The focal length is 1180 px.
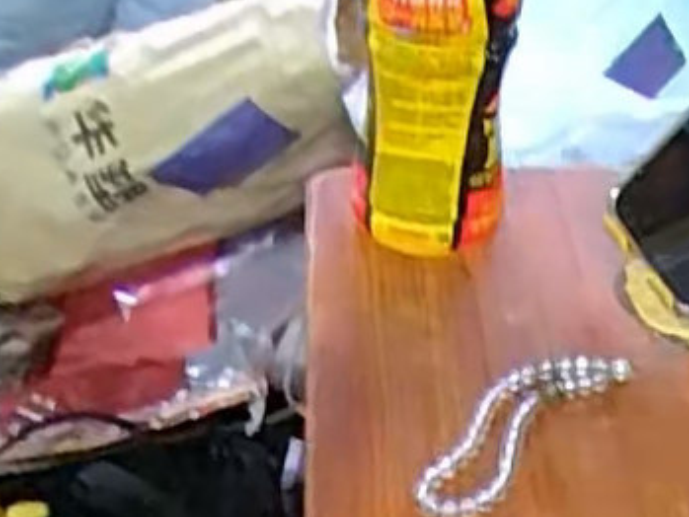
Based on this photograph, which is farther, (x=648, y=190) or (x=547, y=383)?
(x=648, y=190)

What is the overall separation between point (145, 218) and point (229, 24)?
144 millimetres

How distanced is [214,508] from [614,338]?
410mm

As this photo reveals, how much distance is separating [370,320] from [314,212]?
6.7cm

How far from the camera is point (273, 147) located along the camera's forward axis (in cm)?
76.6

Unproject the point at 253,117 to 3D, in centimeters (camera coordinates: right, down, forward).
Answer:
(-5.7, -8.9, 75.0)

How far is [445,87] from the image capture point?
1.566 ft

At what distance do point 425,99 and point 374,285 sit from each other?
9.0cm

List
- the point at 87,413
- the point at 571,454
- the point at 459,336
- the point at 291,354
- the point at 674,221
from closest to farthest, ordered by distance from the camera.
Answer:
1. the point at 571,454
2. the point at 459,336
3. the point at 674,221
4. the point at 87,413
5. the point at 291,354

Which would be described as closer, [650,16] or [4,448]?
[4,448]

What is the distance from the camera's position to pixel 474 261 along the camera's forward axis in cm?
51.9

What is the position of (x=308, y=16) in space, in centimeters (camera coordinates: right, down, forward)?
(-2.3, -15.4, 75.2)

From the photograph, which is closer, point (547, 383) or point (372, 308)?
point (547, 383)

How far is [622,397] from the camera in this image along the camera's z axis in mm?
460

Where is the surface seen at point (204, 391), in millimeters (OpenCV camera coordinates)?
(-89, 85, 775)

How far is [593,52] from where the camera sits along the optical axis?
88.0cm

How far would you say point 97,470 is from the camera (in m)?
0.83

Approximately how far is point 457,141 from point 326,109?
0.810 feet

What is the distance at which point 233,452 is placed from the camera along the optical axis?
0.85 meters

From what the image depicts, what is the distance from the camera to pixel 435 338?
19.51 inches

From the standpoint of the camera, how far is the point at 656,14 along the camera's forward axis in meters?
0.93

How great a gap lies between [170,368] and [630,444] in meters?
0.42

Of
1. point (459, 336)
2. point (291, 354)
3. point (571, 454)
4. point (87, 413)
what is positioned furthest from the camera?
point (291, 354)
